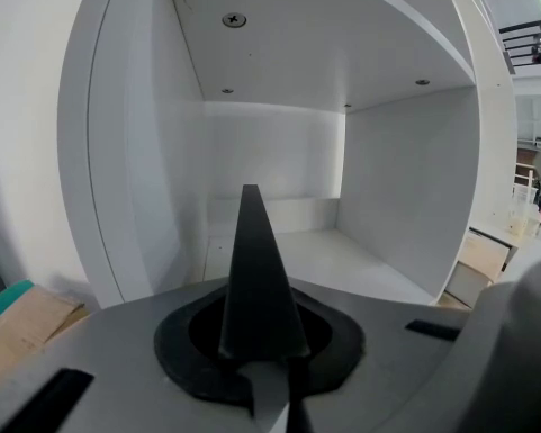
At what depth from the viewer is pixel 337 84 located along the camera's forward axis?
15.8cm

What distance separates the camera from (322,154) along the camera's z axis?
12.51 inches

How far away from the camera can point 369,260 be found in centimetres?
24.3

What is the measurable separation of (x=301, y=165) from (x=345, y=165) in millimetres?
85

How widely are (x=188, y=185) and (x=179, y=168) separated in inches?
1.10

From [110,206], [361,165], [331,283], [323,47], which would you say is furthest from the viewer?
[361,165]

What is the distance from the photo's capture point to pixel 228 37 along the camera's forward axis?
7.7 centimetres

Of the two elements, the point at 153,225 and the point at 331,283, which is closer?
the point at 153,225

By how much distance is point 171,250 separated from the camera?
0.085 meters

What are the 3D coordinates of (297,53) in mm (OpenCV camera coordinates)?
(26, -131, 101)

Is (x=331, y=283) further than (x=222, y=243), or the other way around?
(x=222, y=243)

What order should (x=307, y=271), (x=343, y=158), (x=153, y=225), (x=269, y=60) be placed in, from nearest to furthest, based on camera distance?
1. (x=153, y=225)
2. (x=269, y=60)
3. (x=307, y=271)
4. (x=343, y=158)

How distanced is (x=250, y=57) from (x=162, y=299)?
18.6 centimetres

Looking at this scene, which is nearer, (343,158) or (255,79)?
(255,79)

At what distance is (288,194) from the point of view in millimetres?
327

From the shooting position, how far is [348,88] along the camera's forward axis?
16.3 cm

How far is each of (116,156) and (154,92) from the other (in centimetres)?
3.7

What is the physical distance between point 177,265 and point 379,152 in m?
0.289

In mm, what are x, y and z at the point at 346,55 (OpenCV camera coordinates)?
(67, -128, 97)

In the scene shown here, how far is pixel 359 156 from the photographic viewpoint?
0.884 ft

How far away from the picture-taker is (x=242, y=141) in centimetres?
27.3

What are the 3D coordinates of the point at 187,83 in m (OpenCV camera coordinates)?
(-0.064, -0.104, 0.099)

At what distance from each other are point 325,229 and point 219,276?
0.758 feet
